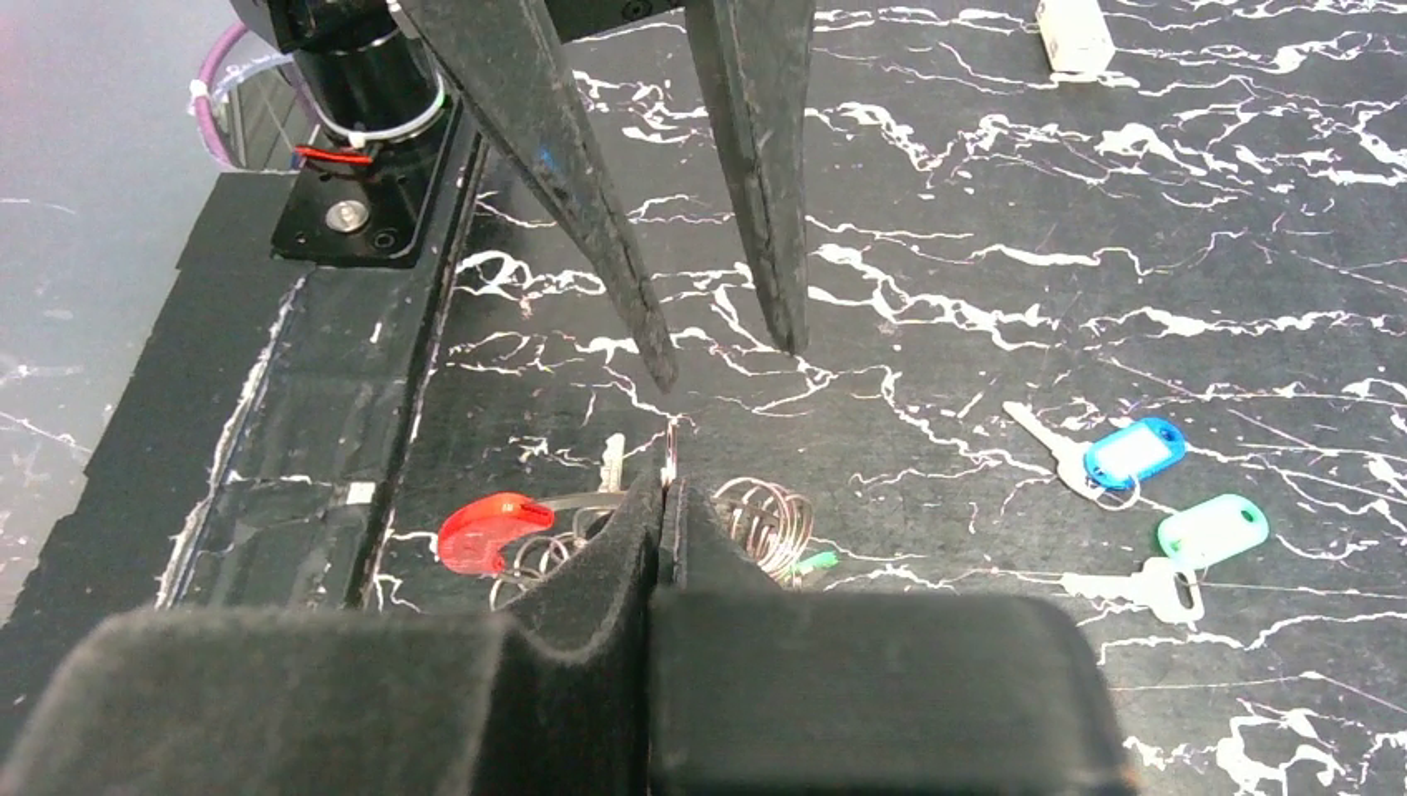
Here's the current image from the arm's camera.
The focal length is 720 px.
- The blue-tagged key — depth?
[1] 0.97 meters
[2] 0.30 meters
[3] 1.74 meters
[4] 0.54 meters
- 2
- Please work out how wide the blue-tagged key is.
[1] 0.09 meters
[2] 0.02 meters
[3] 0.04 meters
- 2
